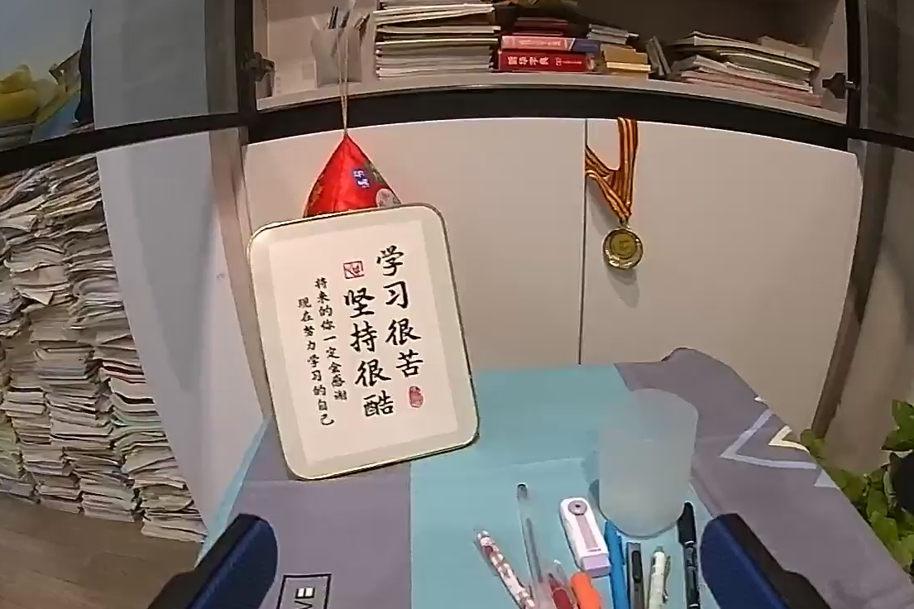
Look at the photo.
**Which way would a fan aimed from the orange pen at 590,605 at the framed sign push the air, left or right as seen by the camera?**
left

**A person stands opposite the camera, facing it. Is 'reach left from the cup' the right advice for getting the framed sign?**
no

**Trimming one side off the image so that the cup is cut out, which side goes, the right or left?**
right

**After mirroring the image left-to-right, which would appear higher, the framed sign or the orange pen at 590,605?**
the framed sign

